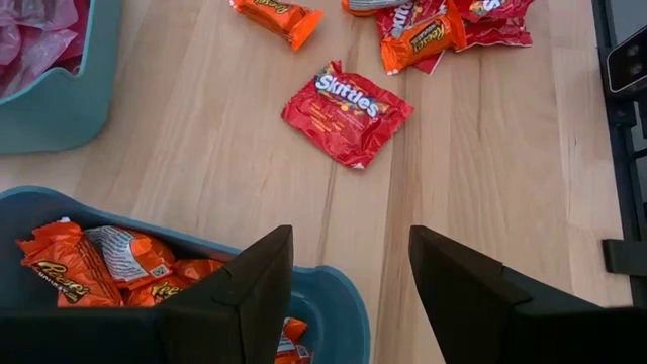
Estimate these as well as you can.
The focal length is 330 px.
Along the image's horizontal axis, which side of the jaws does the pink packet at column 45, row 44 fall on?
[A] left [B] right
A
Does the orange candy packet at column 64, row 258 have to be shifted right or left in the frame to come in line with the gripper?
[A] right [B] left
A
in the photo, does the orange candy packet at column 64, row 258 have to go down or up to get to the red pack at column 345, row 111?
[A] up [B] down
A
